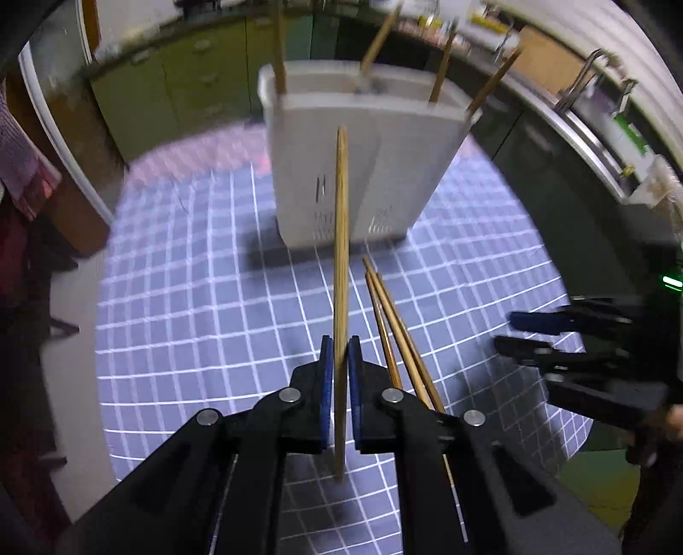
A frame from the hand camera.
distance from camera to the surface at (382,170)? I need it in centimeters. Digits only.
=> 18.1
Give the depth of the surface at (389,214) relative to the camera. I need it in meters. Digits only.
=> 0.233
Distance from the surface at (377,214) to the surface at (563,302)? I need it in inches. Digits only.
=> 11.6
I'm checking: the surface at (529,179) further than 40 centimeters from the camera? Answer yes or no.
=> yes
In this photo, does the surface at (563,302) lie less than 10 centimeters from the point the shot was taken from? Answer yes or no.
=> no
